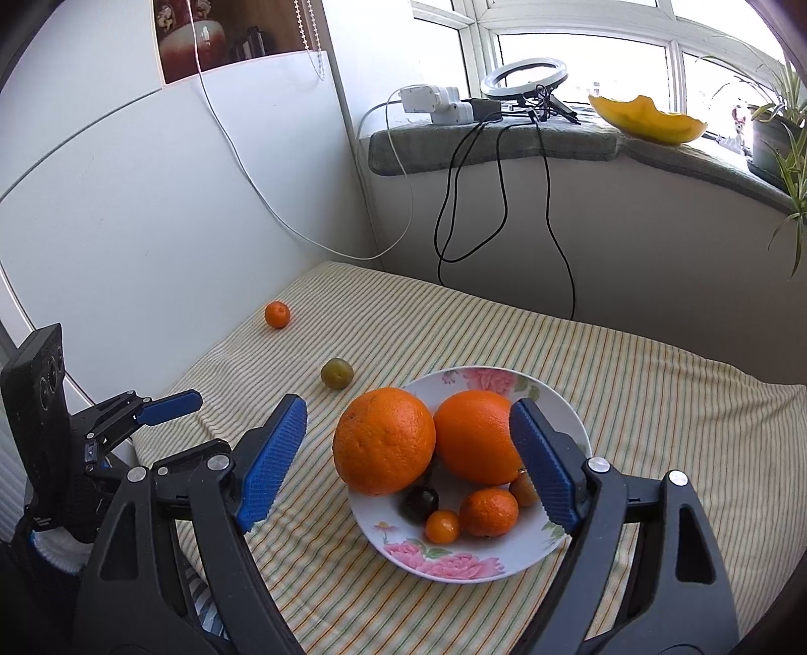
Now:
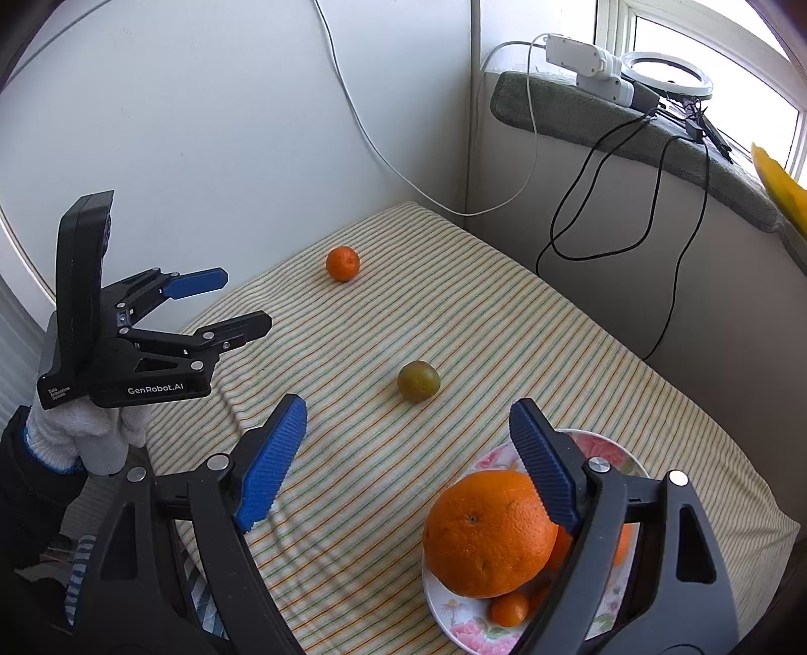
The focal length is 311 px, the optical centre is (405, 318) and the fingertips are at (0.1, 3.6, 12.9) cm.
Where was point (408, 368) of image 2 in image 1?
[327, 366]
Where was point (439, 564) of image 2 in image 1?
[345, 472]
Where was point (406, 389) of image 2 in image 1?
[328, 379]
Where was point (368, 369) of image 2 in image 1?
[304, 378]
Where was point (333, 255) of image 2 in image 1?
[268, 309]
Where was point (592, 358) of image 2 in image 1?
[482, 322]
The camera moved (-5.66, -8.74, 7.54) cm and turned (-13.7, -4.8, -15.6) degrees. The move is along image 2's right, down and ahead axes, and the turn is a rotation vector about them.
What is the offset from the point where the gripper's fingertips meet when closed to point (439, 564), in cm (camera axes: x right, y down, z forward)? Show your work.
Same point in image 1: (345, 472)
Lens distortion: too large to triangulate
Depth by eye ≈ 11.3 cm
Right of the camera ≈ 1.6 cm
Down from the camera ≈ 11.8 cm
Offset = (right, down, depth) − fingertips = (1.6, 11.8, 11.3) − (0.1, 3.6, 12.9) = (1.5, 8.2, -1.6) cm
Between the fingers? no
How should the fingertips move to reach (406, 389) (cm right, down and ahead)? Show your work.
Same point in image 1: (328, 379)
Lens distortion: small
With the camera's turn undone = (328, 379) rotated by (13.7, 4.8, 15.6) degrees = (352, 286)
Shift in y = 286 − 389 = -103 px
Pixels from centre = 286 − 318 = -32 px
Depth = (focal length × move down − pixels from centre × move ahead) ÷ shift = (311 × (-8.74) − (-32) × 7.54) ÷ (-103) = (-2718.14 − (-241.28)) ÷ (-103) = -2476.86 ÷ (-103) = 24.0 cm
Right of the camera = (x − centre x) × depth ÷ focal length = (406 − 405) × 24.0 ÷ 311 = 0.1 cm
Down from the camera = (y − centre y) × depth ÷ focal length = (389 − 318) × 24.0 ÷ 311 = 5.5 cm
Offset = (right, down, depth) − fingertips = (0.1, 5.5, 24.0) − (0.1, 3.6, 12.9) = (0.0, 1.9, 11.1) cm
Between the fingers? no
